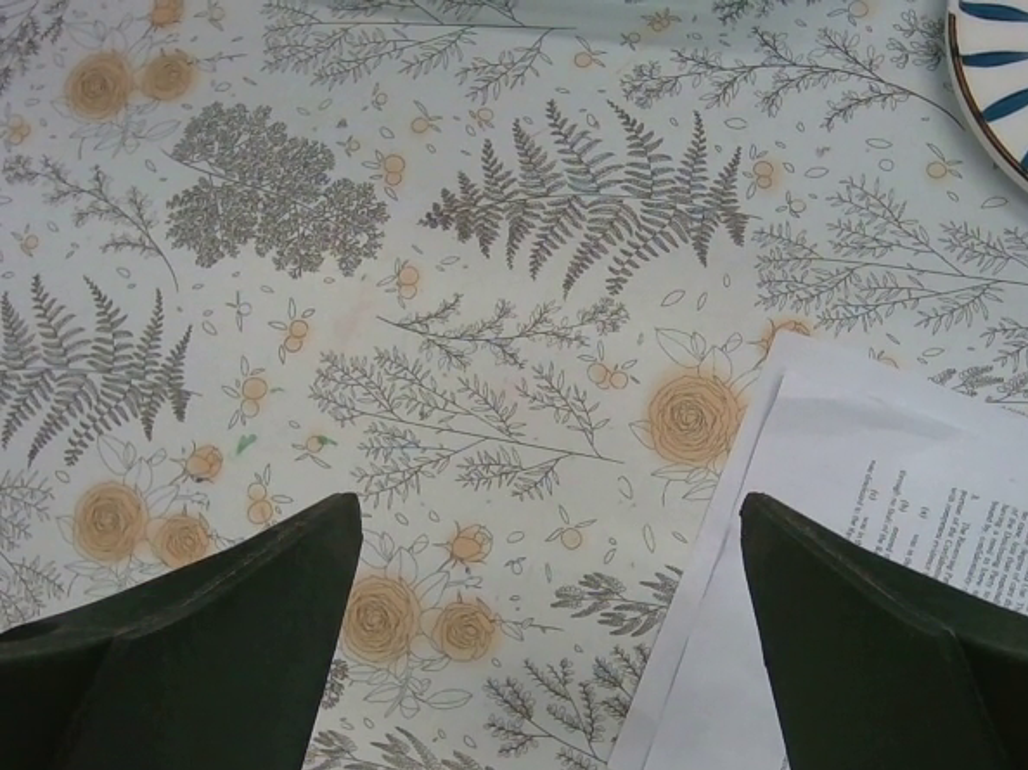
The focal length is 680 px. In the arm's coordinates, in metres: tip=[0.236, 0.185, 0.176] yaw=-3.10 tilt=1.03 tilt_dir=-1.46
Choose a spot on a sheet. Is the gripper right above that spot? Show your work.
Sheet: at (987, 509)
Going straight down, the gripper lands at: (597, 519)
Error right in the picture ~ 0.168 m
Error up in the picture ~ 0.004 m
Picture right, in the arm's axes = (cos(yaw), sin(yaw)) = (cos(-3.10), sin(-3.10)) = (-0.999, -0.042)
Picture up, in the arm's axes = (-sin(yaw), cos(yaw)) = (0.042, -0.999)
Move = error right * picture right + error up * picture up = 0.168 * (-0.999, -0.042) + 0.004 * (0.042, -0.999) = (-0.168, -0.011) m
Goal = tip + move = (0.236, 0.185) + (-0.168, -0.011) = (0.068, 0.174) m
Distance to move = sqrt((-0.168)**2 + (-0.011)**2) = 0.168 m
Lined up (within 0.02 m)? 0.168 >= 0.02, so no
